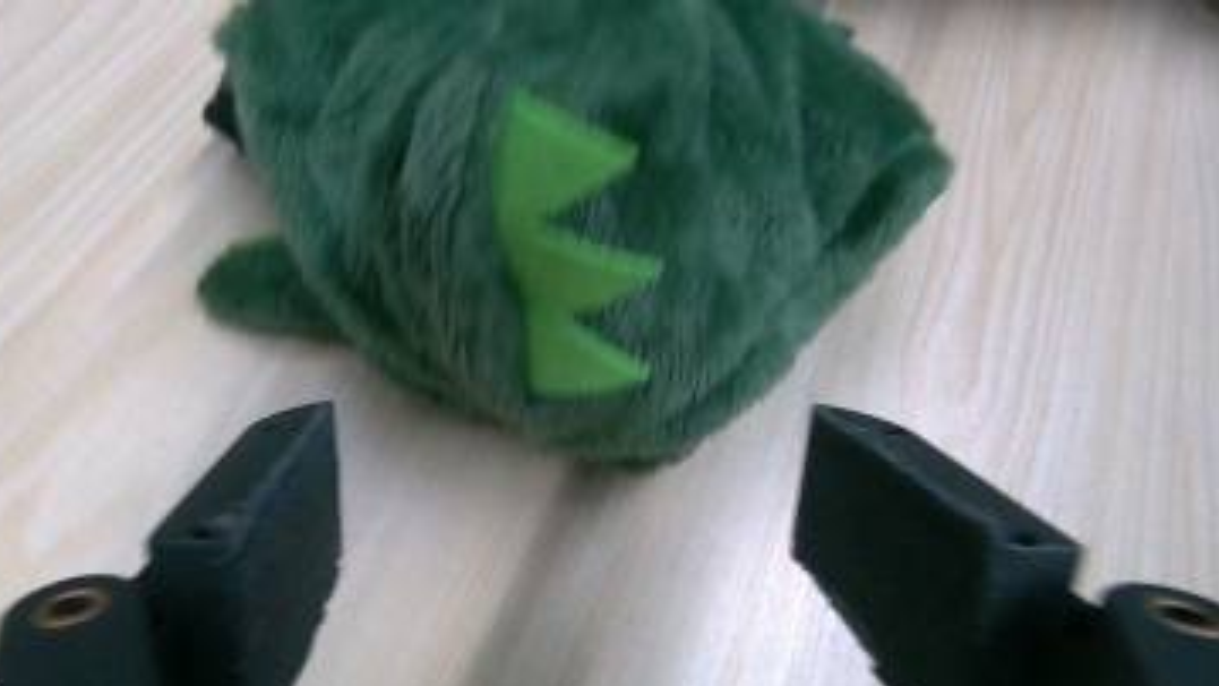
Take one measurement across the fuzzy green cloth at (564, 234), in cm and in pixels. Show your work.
Physical span ≈ 12.7 cm
Endpoints: (283, 234), (901, 234)
Span in pixels = 901 - 283 = 618 px
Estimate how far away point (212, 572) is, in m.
0.066
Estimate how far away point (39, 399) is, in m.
0.173
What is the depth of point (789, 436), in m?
0.179
